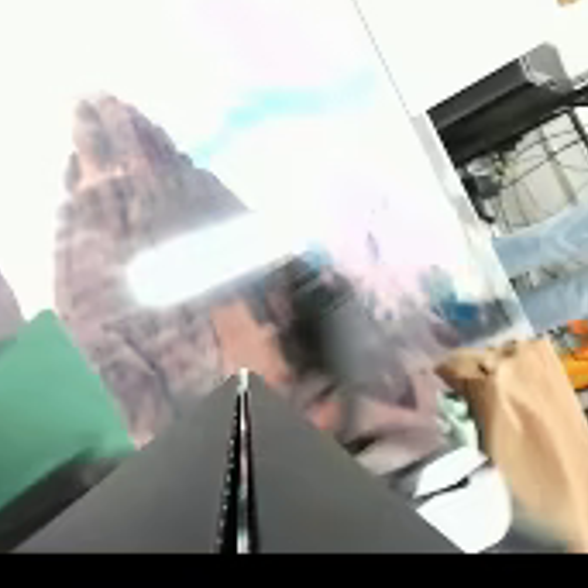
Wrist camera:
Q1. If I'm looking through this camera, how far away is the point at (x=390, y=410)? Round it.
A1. 88 centimetres

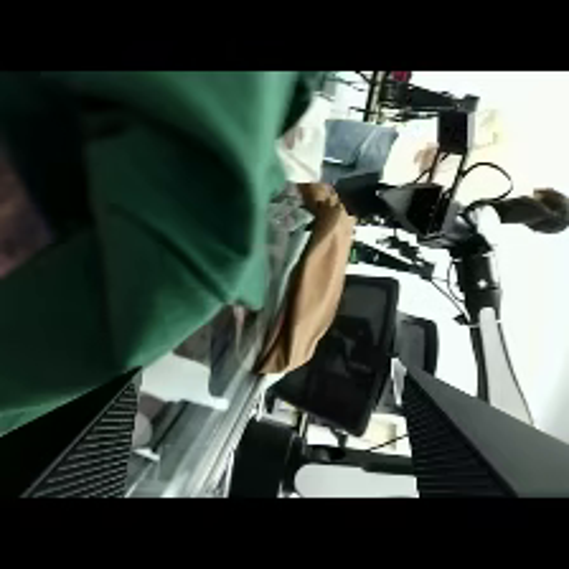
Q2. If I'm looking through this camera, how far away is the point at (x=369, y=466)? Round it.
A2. 84 centimetres

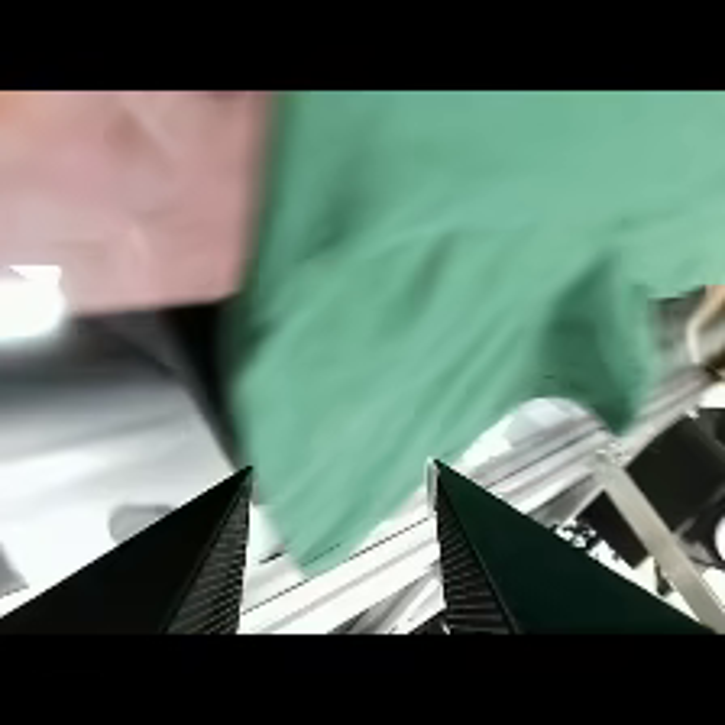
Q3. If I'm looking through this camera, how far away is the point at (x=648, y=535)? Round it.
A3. 53 centimetres

